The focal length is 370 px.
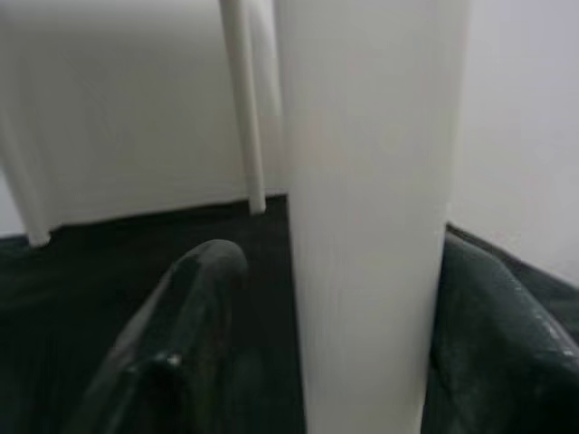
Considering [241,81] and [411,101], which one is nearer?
[411,101]

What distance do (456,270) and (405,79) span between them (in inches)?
1.38

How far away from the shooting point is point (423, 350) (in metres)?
0.074

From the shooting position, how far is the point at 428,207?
69 millimetres

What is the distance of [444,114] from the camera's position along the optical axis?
0.206 ft

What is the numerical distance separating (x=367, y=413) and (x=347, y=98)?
0.063 meters

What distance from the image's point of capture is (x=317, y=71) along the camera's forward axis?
0.061 meters

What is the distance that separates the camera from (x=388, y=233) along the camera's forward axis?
0.220 ft

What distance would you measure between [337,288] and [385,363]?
1.8cm

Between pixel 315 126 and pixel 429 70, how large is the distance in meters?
0.021

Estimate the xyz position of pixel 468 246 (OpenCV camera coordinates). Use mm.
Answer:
(34, 7, 69)

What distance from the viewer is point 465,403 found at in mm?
61

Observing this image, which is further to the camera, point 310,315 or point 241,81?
point 241,81

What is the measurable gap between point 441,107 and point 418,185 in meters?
0.014

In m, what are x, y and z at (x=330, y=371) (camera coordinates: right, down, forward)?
(0.009, 0.034, 0.076)

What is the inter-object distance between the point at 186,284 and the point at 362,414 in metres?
0.045

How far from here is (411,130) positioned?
0.069 metres

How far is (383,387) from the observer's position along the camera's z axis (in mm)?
73

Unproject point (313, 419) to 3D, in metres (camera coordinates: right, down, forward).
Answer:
(0.005, 0.048, 0.082)

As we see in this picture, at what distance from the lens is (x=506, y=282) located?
0.206 ft
